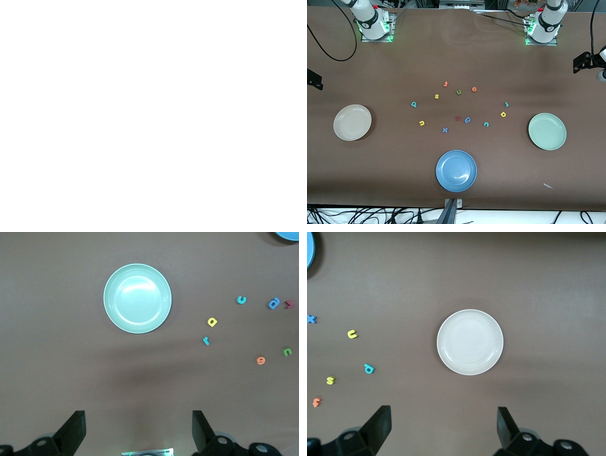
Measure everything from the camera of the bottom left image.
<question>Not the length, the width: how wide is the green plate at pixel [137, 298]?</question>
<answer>19.7 centimetres.</answer>
